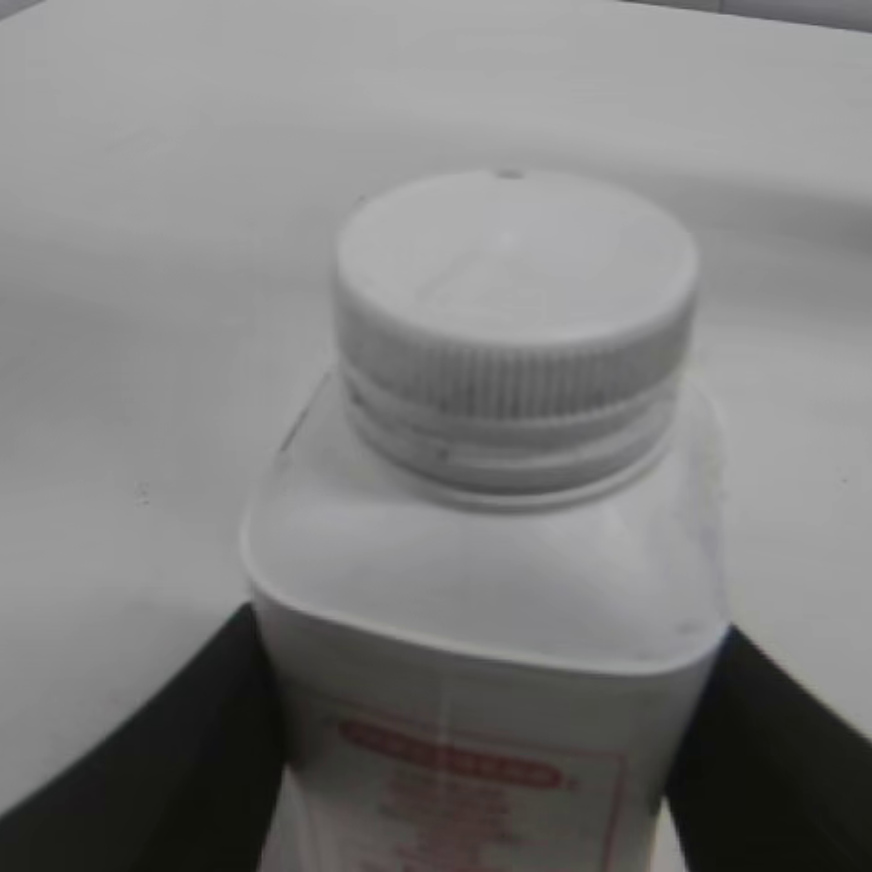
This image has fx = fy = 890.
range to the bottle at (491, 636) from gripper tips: 3.1 cm
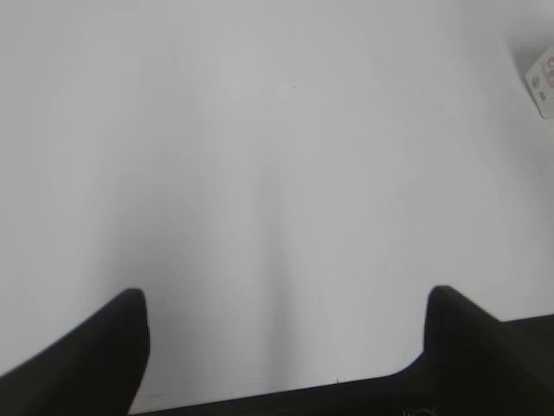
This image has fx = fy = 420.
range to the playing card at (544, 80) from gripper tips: 37.7 cm
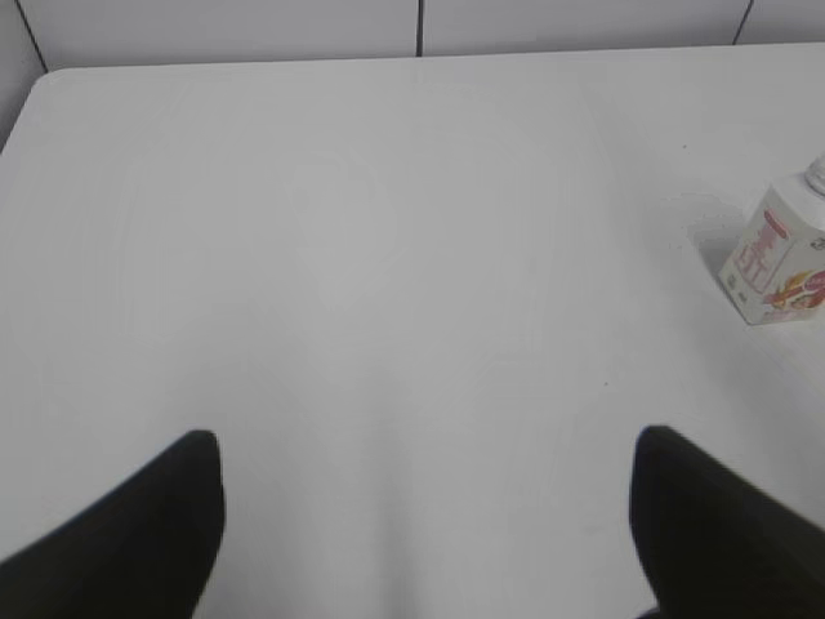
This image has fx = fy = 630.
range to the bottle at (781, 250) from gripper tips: 38.7 cm
